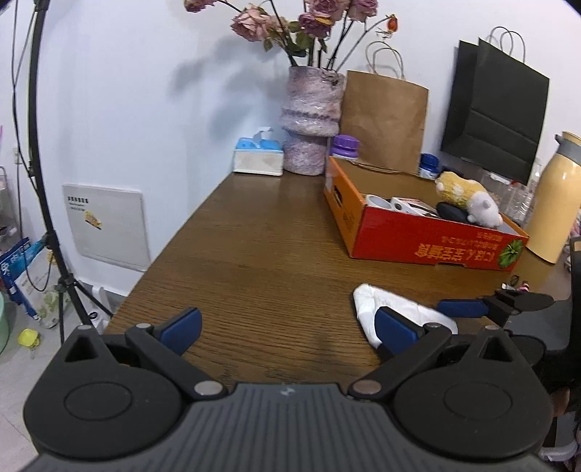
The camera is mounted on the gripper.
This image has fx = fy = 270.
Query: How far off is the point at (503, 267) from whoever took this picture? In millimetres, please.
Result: 347 mm
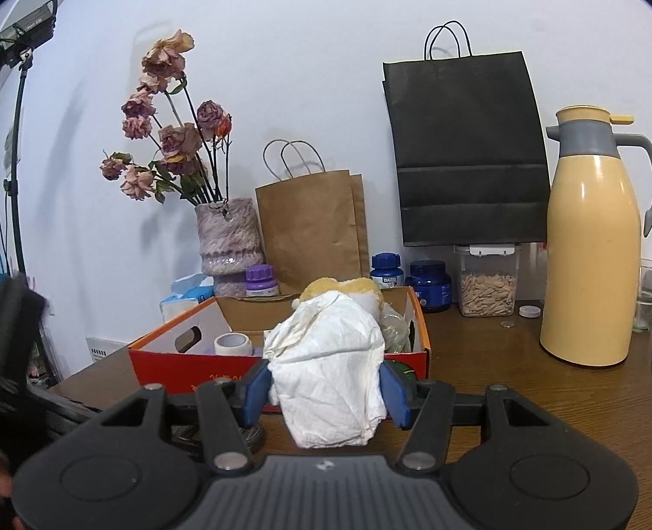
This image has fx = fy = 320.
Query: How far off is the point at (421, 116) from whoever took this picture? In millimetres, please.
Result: 466 mm
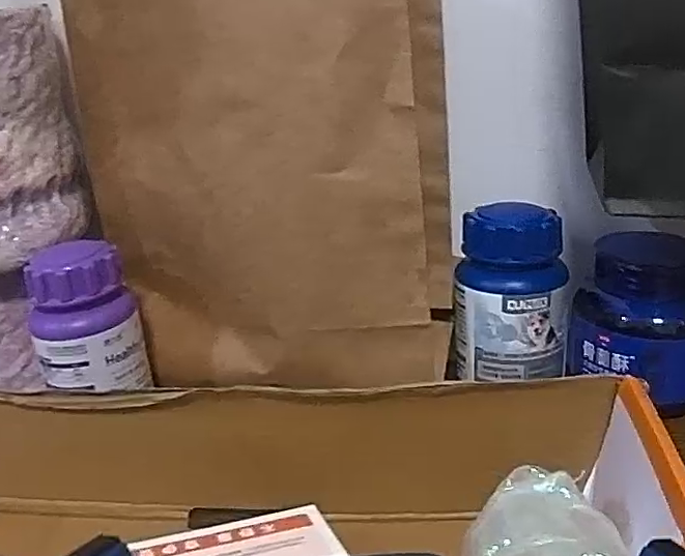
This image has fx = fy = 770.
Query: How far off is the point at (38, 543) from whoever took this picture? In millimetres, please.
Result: 323 mm
